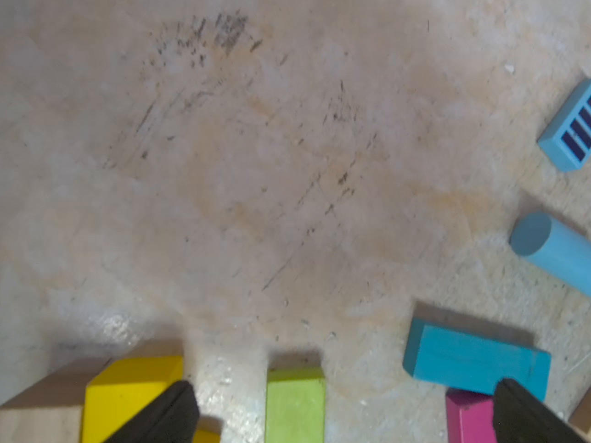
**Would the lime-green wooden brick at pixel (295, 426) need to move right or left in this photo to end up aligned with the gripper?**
right

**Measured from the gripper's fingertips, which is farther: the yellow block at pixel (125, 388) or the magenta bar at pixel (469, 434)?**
magenta bar

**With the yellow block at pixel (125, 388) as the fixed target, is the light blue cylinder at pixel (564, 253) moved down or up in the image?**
down

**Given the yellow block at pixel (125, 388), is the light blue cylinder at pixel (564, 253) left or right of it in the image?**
right

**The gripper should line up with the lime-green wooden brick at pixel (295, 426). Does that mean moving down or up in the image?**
down

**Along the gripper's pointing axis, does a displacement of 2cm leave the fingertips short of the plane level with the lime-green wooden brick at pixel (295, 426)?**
Yep.

